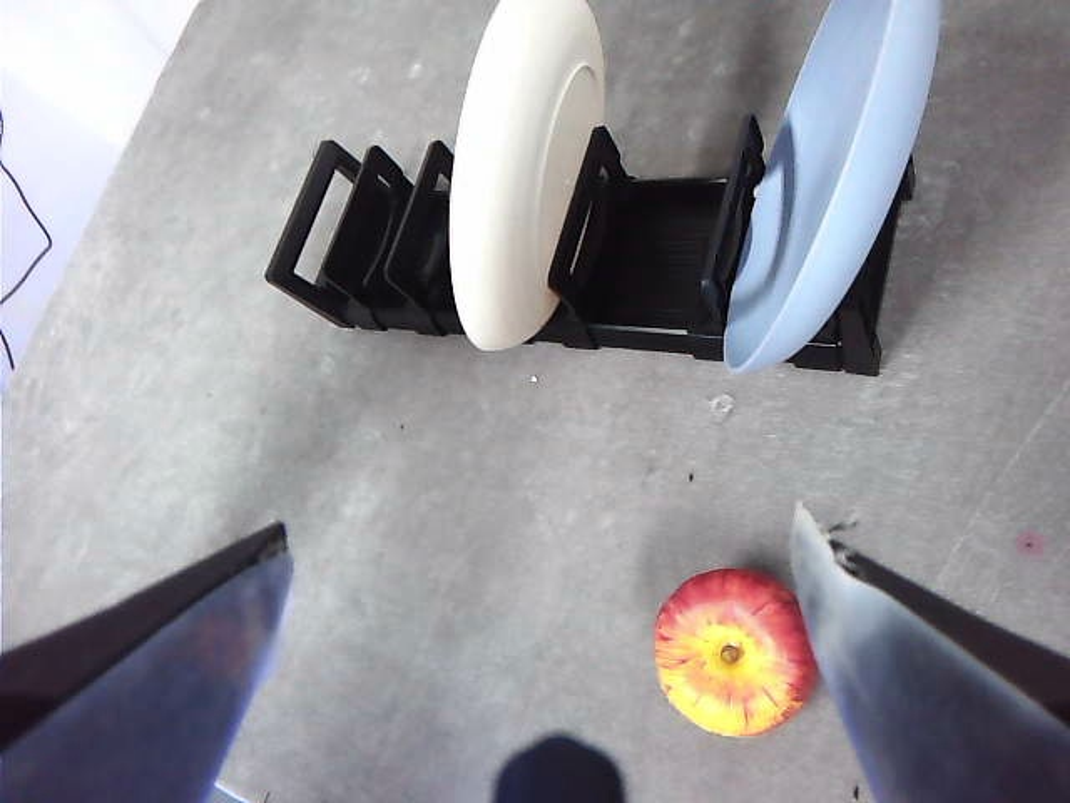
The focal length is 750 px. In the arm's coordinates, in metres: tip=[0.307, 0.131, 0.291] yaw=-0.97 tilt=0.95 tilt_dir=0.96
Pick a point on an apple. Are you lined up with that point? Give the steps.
Apple: pixel (731, 654)
Where the gripper would land if lowered vertically: (777, 696)
Gap right in the image ≈ -0.016 m
Gap up in the image ≈ 0.017 m
Image right, in the arm's axes = (cos(yaw), sin(yaw)) = (cos(-0.97), sin(-0.97)) = (0.565, -0.825)
Image up, in the arm's axes = (-sin(yaw), cos(yaw)) = (0.825, 0.565)
Move = gap right × image right + gap up × image up = -0.016 × (0.565, -0.825) + 0.017 × (0.825, 0.565) = (0.005, 0.023) m
Target = tip + move = (0.307, 0.131) + (0.005, 0.023) = (0.312, 0.154) m
Length of the move = √(0.005² + 0.023²) = 0.024 m
Lined up (within 0.02 m)? 0.024 ≥ 0.02, so no
